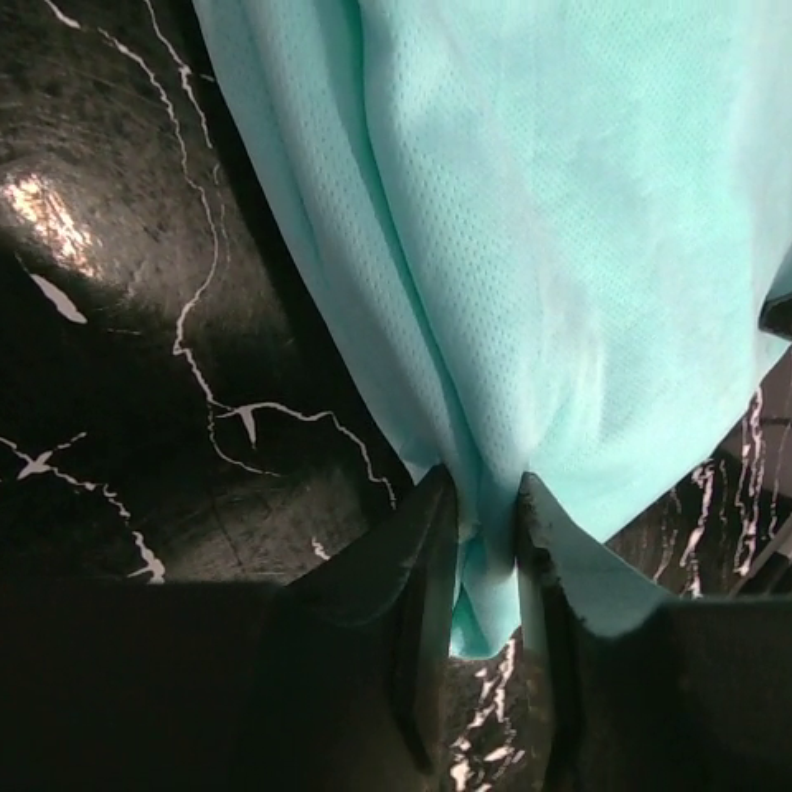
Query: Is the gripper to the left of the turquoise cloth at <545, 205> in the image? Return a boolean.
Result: true
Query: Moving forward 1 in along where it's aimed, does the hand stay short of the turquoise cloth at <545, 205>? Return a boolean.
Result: true
